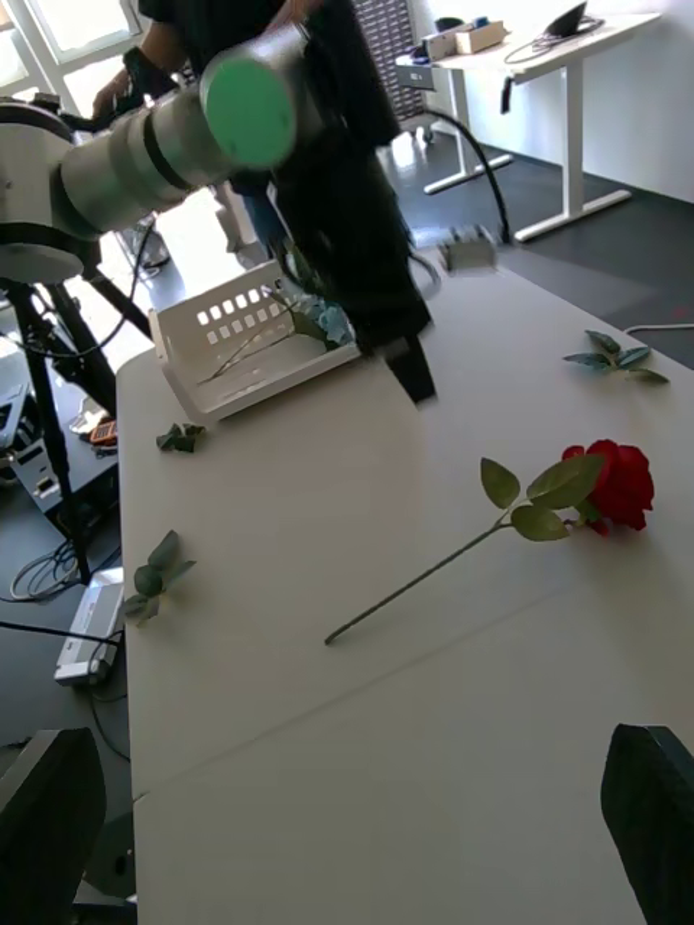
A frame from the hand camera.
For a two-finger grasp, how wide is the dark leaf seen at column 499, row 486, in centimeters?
3.0 cm

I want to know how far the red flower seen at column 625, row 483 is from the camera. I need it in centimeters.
50.7 cm

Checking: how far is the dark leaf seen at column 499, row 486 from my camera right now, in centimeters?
54.0 cm

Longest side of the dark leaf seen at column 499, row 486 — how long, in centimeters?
4.7 cm

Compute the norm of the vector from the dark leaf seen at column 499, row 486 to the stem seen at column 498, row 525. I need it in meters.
0.052 m

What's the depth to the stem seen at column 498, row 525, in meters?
0.571 m

